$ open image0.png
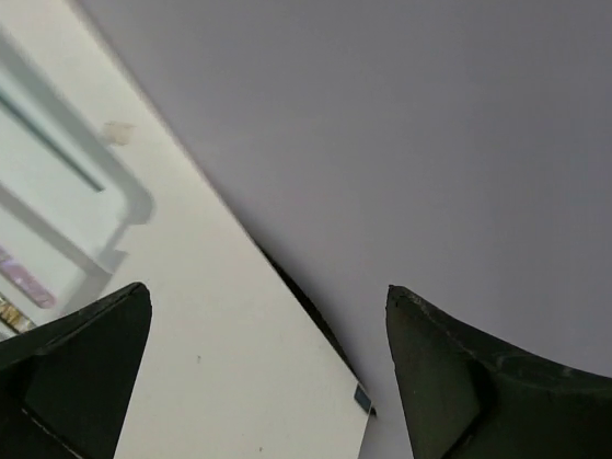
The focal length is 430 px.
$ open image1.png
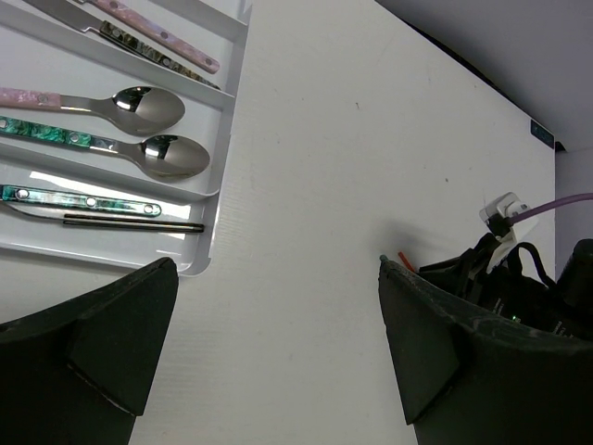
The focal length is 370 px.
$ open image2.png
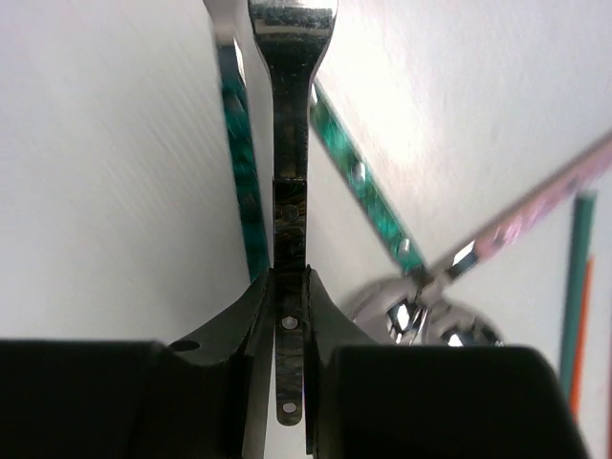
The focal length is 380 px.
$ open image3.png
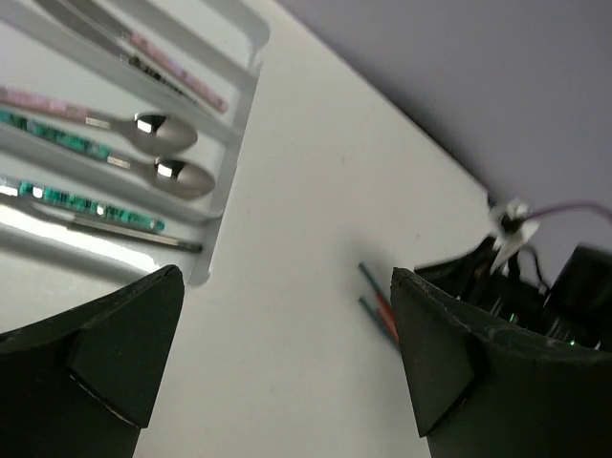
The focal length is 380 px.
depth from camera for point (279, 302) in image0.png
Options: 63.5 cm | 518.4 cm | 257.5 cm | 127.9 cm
63.5 cm
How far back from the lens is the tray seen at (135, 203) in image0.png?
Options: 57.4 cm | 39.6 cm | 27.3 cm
39.6 cm
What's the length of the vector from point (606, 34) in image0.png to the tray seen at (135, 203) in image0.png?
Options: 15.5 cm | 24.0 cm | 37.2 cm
37.2 cm
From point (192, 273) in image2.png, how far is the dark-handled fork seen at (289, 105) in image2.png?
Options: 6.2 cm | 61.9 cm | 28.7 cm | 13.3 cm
13.3 cm
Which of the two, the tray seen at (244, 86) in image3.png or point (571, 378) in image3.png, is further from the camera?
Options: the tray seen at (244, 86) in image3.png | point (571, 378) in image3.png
the tray seen at (244, 86) in image3.png
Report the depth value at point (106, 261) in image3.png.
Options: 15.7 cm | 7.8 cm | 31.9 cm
31.9 cm
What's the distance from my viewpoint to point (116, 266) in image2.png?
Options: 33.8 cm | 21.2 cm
21.2 cm
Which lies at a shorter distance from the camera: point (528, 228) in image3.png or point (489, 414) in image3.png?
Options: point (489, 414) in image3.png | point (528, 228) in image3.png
point (489, 414) in image3.png
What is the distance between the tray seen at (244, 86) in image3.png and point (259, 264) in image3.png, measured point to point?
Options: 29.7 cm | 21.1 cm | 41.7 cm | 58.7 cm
21.1 cm
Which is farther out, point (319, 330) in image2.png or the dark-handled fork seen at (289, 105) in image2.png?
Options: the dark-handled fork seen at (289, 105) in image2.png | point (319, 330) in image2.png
the dark-handled fork seen at (289, 105) in image2.png
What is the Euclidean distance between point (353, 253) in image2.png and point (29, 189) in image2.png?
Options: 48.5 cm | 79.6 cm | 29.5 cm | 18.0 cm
18.0 cm
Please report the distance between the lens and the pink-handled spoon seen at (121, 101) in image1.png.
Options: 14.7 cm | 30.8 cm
30.8 cm
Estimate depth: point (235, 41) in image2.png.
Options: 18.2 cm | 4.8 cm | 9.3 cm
18.2 cm
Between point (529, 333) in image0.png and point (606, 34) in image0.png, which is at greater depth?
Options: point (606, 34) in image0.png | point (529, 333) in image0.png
point (529, 333) in image0.png
